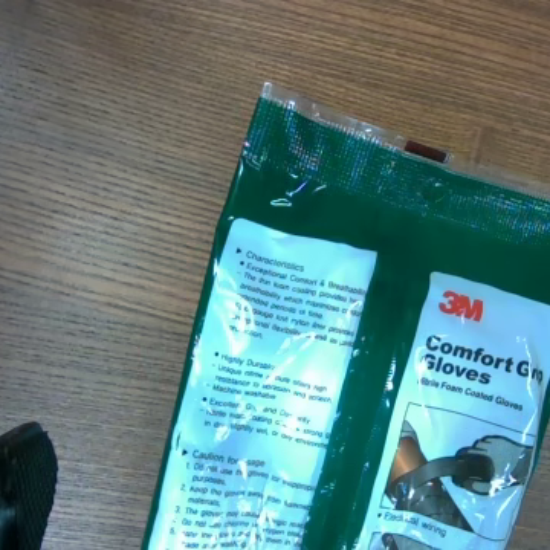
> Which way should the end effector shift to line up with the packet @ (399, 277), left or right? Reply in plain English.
The lateral correction needed for the packet @ (399, 277) is to the right.
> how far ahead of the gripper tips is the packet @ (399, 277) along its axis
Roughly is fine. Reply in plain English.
Along where the gripper points, the separation between its tips and the packet @ (399, 277) is 0.08 m.
